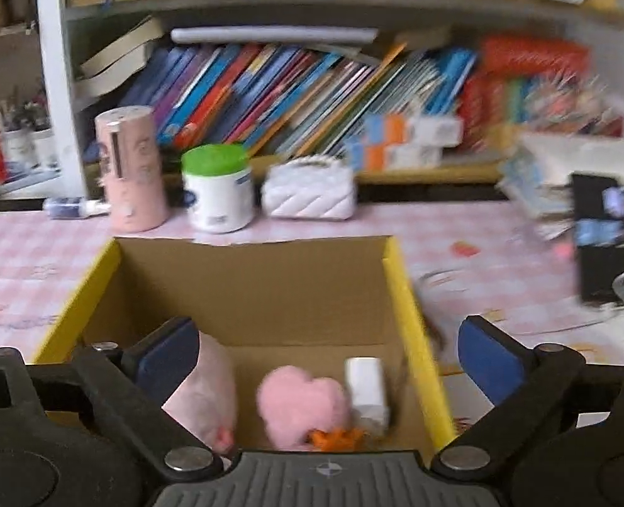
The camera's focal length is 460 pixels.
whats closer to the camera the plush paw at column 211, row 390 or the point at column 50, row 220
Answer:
the plush paw at column 211, row 390
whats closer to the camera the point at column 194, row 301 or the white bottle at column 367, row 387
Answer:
the white bottle at column 367, row 387
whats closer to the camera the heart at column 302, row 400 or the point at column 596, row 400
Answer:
the point at column 596, row 400
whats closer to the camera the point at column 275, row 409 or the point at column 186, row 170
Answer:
the point at column 275, row 409
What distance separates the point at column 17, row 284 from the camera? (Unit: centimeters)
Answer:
around 52.2 centimeters
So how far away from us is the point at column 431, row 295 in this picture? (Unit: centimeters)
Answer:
around 51.7 centimeters
